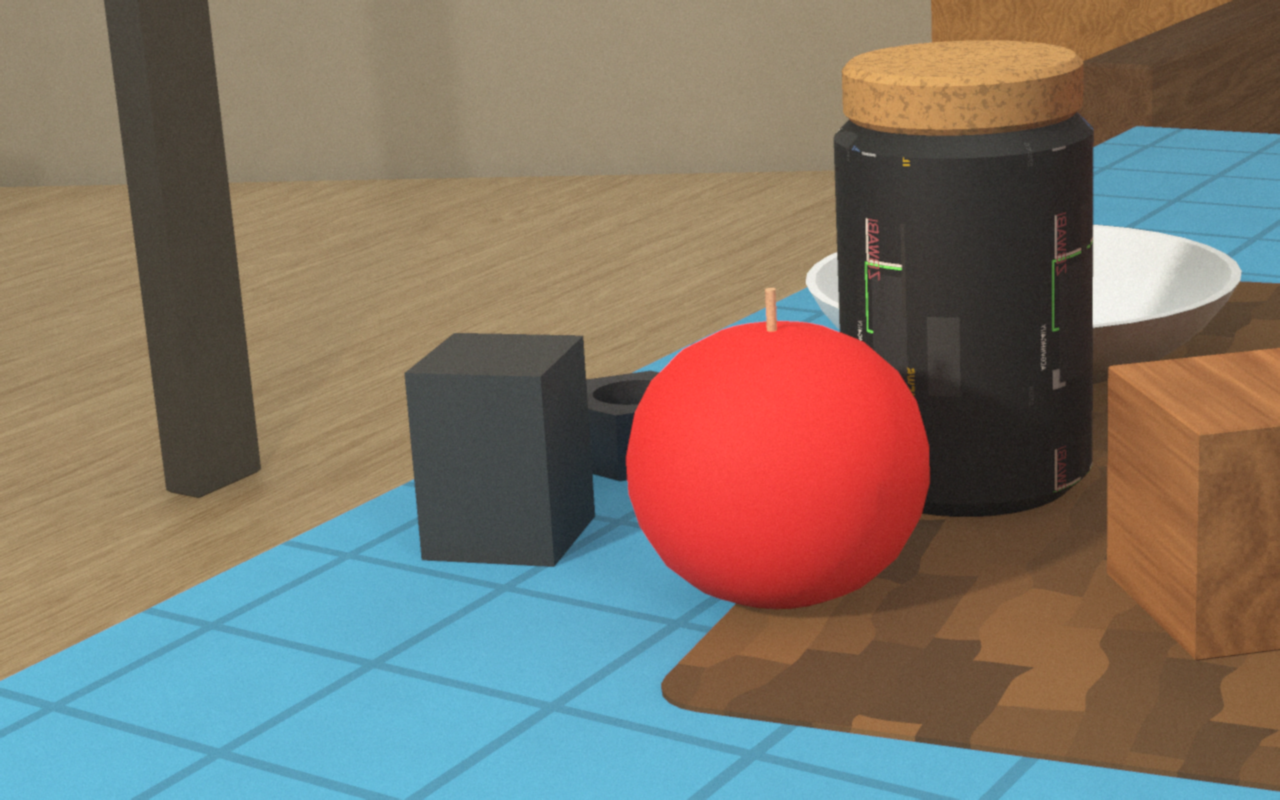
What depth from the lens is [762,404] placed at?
519 mm

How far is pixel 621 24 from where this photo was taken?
4158 mm

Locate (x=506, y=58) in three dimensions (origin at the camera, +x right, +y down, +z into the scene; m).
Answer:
(-0.251, -0.642, 4.216)

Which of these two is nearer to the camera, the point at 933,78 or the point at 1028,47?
the point at 933,78

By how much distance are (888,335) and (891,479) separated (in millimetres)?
77

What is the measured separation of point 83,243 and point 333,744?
3581 millimetres

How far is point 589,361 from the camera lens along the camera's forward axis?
306.1 cm

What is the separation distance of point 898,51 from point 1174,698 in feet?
0.676

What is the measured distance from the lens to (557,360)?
58.9 centimetres

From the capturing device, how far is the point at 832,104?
13.565 feet

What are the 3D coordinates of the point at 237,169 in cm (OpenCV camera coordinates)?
(-78.5, -45.0, 437.7)

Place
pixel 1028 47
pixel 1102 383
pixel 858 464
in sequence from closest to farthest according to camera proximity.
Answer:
pixel 858 464 < pixel 1028 47 < pixel 1102 383

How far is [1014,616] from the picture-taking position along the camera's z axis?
540 mm

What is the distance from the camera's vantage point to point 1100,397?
0.698 m

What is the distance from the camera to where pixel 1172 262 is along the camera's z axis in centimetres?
75.5

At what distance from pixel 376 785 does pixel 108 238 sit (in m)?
3.621
